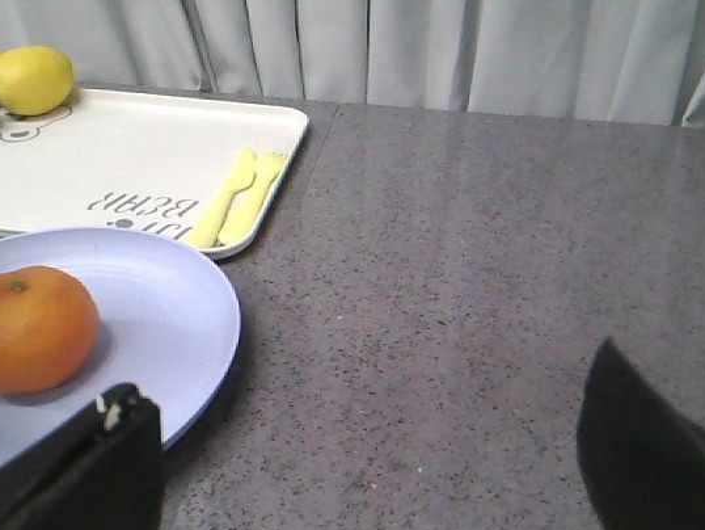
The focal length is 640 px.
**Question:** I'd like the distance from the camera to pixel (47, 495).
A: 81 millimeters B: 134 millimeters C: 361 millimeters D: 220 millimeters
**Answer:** A: 81 millimeters

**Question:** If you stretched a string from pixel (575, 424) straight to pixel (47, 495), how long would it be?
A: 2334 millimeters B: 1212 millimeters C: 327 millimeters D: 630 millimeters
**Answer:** C: 327 millimeters

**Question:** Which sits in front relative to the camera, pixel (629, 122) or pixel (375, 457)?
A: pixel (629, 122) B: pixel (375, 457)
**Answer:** B: pixel (375, 457)

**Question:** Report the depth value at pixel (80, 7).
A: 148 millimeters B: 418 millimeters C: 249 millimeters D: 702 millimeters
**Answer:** D: 702 millimeters

